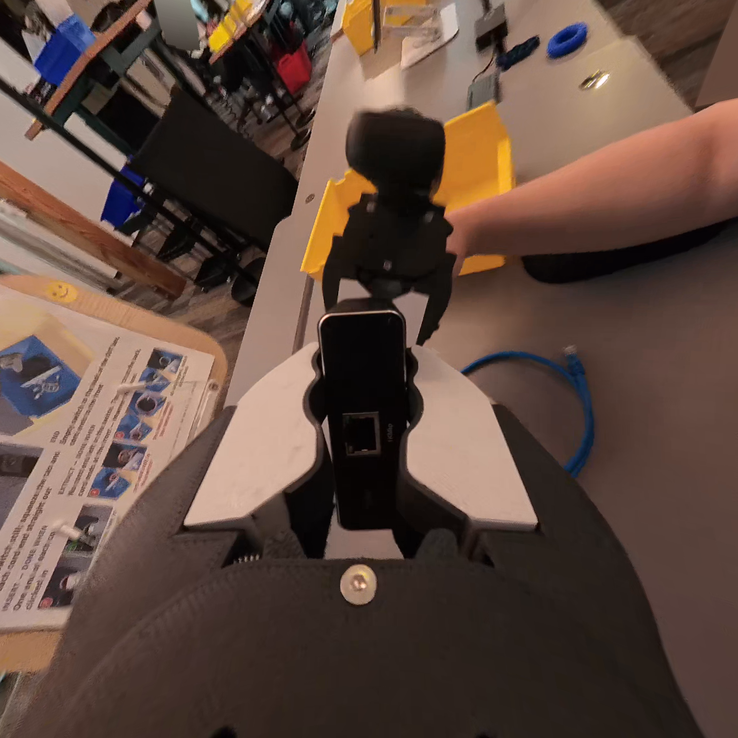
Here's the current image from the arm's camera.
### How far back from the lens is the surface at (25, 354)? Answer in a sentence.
The estimated depth of the surface at (25, 354) from the camera is 12 in.

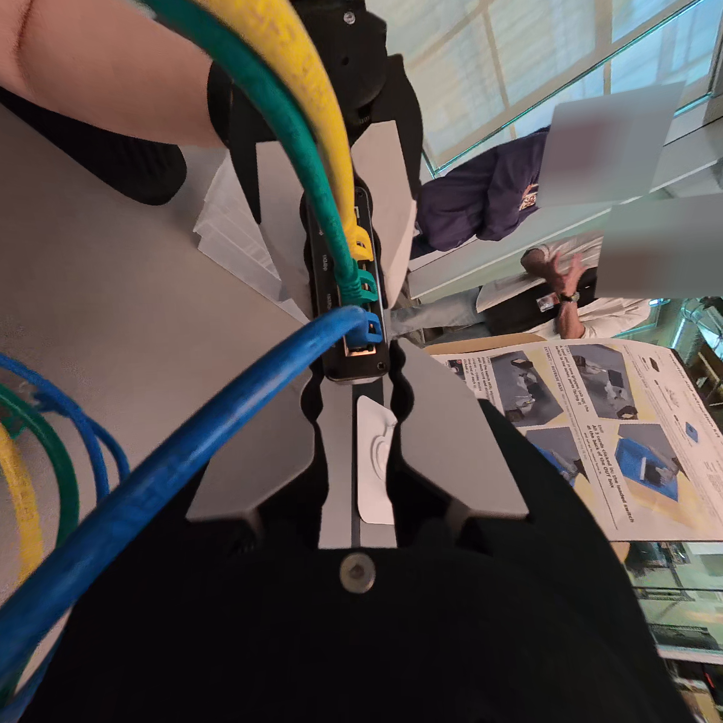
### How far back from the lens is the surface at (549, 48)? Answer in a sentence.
The estimated depth of the surface at (549, 48) from the camera is 85 in.

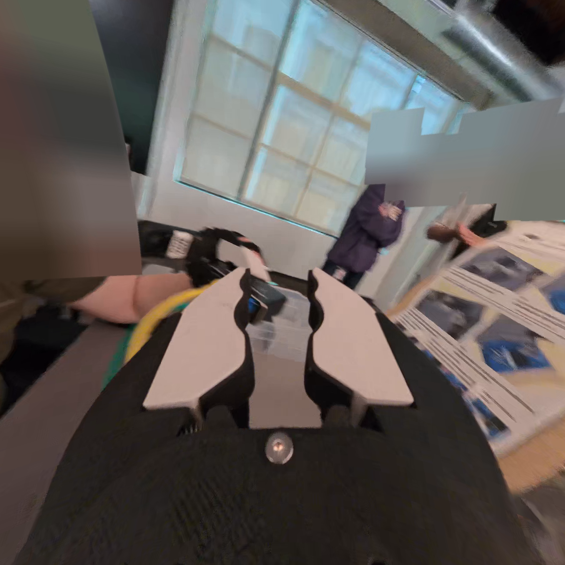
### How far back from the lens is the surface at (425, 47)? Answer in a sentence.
The estimated depth of the surface at (425, 47) from the camera is 99 in.

